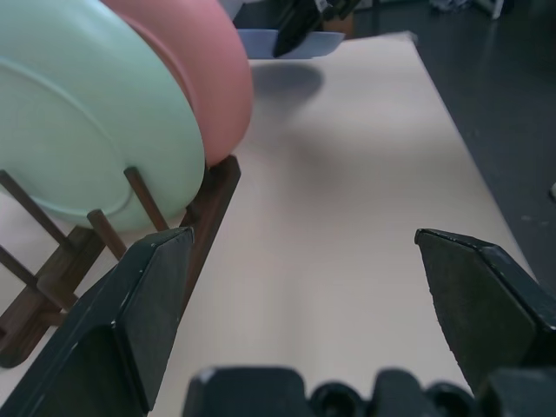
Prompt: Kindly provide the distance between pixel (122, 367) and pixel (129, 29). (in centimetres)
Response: approx. 15.9 centimeters

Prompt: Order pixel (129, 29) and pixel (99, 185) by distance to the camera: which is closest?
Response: pixel (129, 29)

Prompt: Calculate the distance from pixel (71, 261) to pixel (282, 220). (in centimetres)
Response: approx. 15.9 centimeters

